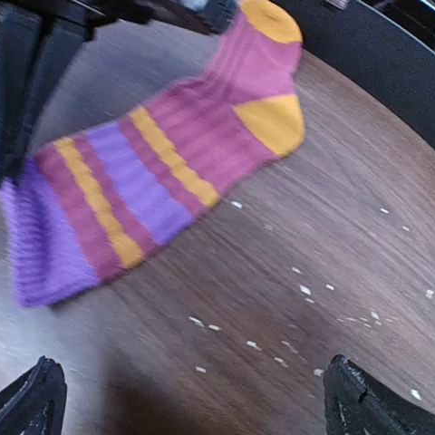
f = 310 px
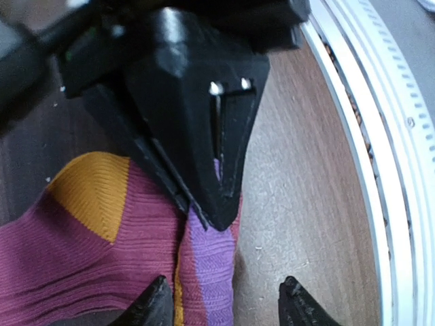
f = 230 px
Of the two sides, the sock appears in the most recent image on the left.
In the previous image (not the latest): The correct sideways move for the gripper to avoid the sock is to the right.
